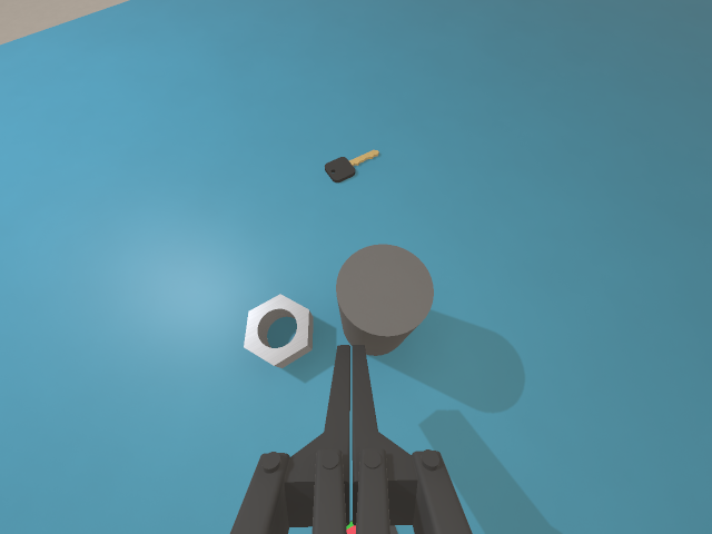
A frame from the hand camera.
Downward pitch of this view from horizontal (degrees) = 65
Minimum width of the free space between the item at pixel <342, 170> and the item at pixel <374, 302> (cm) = 10.6
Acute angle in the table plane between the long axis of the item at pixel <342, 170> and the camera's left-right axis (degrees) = 32
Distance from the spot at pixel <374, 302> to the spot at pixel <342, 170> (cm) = 16.0
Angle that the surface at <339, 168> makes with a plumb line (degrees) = 89
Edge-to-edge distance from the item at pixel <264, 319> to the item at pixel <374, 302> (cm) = 2.0
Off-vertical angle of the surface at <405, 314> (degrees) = 90
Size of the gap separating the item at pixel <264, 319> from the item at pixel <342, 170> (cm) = 11.6
